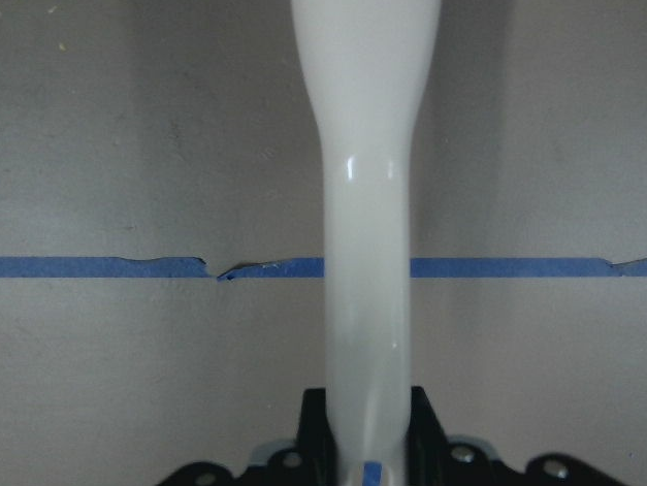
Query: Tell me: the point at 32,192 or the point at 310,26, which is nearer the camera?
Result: point at 310,26
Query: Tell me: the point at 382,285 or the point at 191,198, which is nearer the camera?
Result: point at 382,285
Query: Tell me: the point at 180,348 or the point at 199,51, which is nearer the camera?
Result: point at 199,51
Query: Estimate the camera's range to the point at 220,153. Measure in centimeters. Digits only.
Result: 20.0
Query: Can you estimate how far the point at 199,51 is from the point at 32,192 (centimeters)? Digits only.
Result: 9.3
